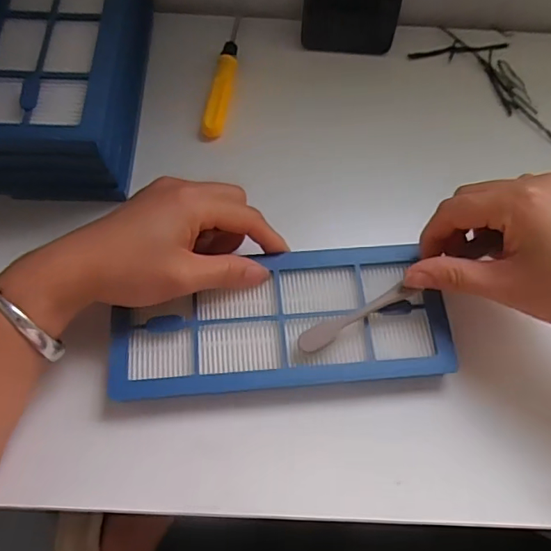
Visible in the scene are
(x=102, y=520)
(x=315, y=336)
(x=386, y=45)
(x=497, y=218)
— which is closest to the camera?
(x=497, y=218)

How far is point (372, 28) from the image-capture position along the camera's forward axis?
419mm

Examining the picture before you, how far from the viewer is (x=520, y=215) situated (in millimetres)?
271

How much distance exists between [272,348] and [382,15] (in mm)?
284

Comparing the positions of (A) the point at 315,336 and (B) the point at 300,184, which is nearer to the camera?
(A) the point at 315,336

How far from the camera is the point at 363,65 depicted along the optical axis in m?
0.44

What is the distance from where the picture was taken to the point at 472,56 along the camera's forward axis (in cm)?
43.4

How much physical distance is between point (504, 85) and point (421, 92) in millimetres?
65

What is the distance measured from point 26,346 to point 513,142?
38.2 centimetres

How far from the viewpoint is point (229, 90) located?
408mm

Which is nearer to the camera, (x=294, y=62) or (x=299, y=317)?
(x=299, y=317)

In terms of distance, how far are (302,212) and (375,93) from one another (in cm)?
12.1

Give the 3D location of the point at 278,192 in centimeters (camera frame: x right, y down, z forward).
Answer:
(0.3, -6.9, 42.4)

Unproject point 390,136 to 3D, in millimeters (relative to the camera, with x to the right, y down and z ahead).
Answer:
(98, -119, 439)

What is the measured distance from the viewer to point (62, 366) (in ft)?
1.02

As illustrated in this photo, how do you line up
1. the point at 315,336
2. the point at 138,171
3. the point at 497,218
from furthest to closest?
1. the point at 138,171
2. the point at 315,336
3. the point at 497,218

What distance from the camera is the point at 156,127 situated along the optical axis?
1.328 ft

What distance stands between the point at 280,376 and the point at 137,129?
0.22 metres

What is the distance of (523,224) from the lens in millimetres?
271

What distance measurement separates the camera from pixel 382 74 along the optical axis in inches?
17.17

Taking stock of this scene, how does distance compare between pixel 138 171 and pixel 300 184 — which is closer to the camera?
pixel 138 171

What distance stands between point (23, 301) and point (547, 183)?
28.7 cm

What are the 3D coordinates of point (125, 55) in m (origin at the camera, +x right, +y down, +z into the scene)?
(-0.106, -0.155, 0.362)
